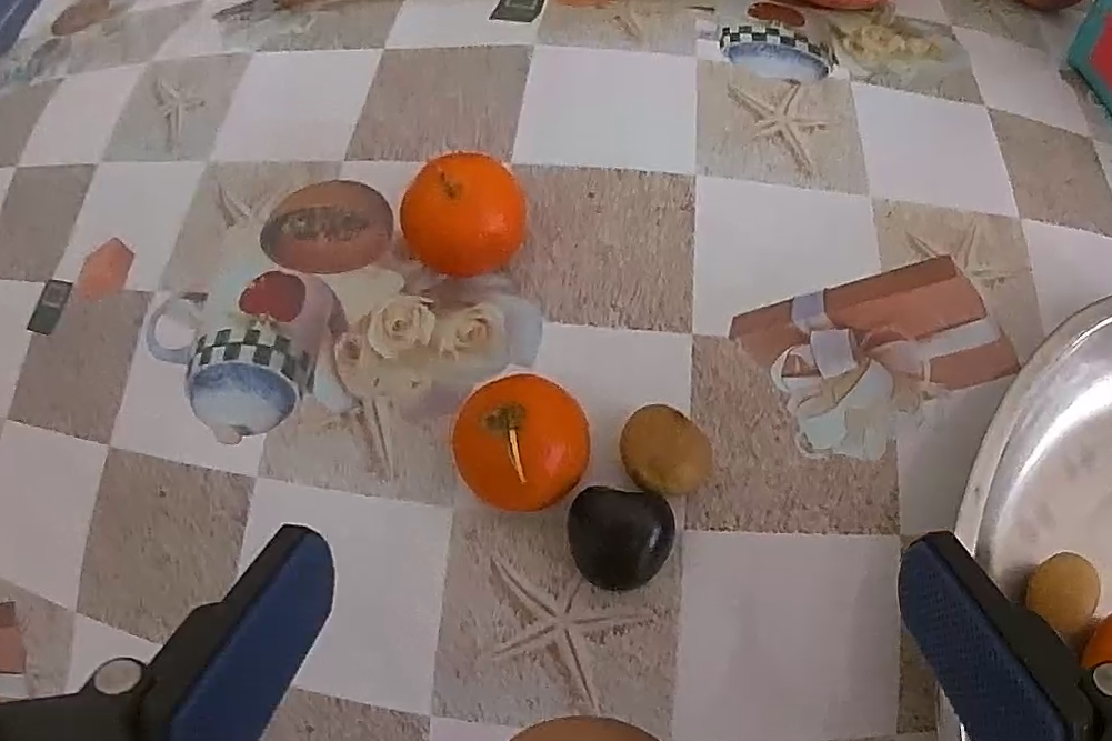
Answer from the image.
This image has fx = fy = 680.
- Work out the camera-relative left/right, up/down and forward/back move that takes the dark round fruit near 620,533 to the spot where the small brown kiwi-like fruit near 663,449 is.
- 0.5 inches to the right, 0.8 inches up and 0.4 inches forward
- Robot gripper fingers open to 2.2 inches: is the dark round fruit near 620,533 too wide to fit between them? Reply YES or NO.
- NO
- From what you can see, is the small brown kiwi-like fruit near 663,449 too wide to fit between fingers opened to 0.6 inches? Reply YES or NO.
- YES
